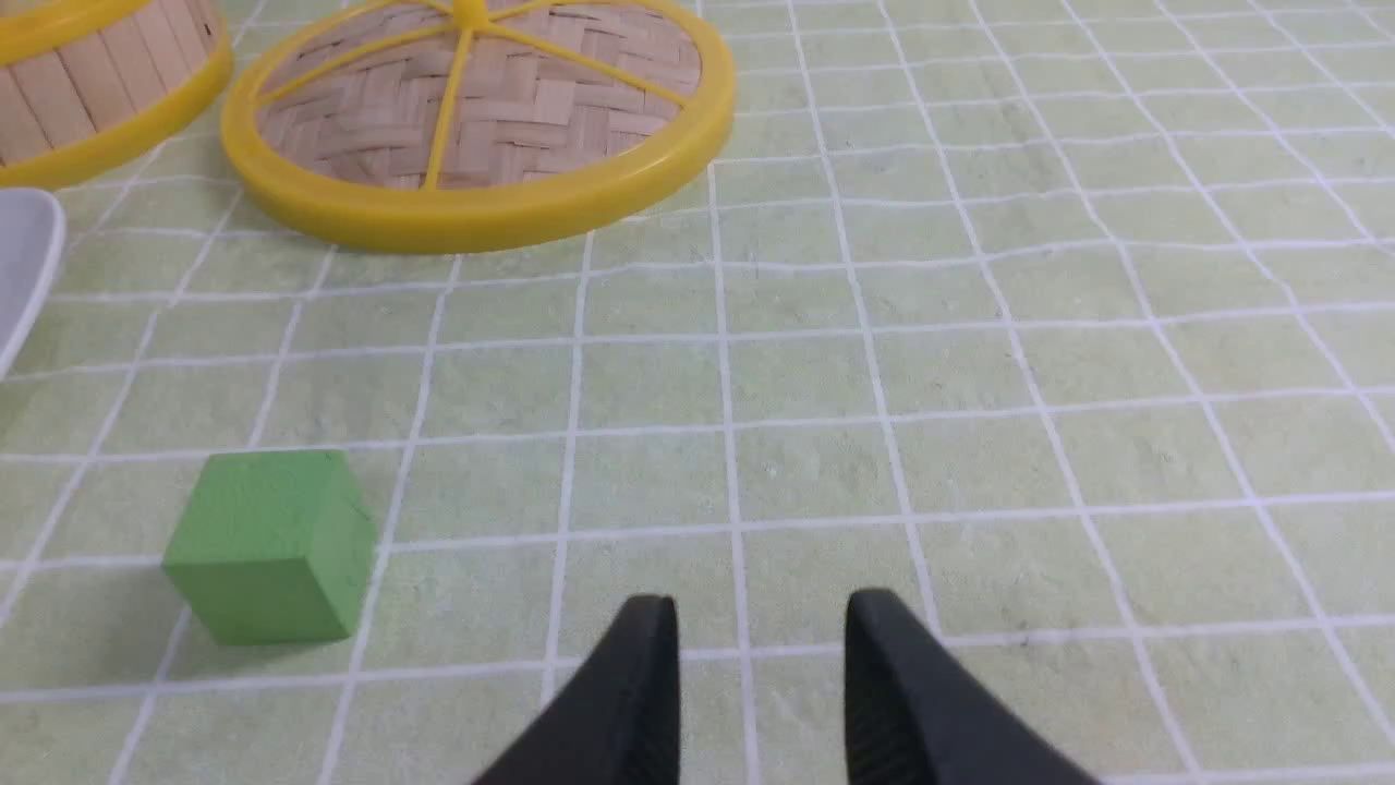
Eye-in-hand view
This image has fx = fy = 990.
Query: If I poke the left side of the woven lid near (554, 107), as seen in the image, does it move closer to the small green cube near (268, 554)?
Result: no
Query: In standard image coordinates, where y grows downward, which of the small green cube near (268, 554) or the woven lid has the smaller y value?
Result: the woven lid
Query: Suppose this photo were printed on window glass so it reads correctly from indoors. Seen from indoors, is the small green cube near (268, 554) to the left or right of the woven lid?
Result: left
Query: In a depth image where larger numbers mean farther from the camera, which would have the smaller value, the small green cube near (268, 554) or the woven lid?
Result: the small green cube
